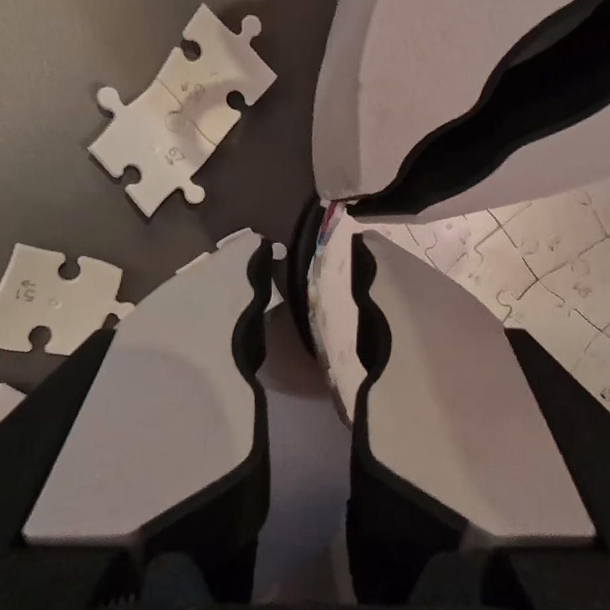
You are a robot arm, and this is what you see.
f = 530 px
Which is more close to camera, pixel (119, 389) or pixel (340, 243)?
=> Pixel (119, 389).
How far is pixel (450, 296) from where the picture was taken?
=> 10.2 cm.
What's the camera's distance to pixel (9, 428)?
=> 7.7 cm.
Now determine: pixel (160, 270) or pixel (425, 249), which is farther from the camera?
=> Pixel (425, 249).
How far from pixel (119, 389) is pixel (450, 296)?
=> 6.1 cm.
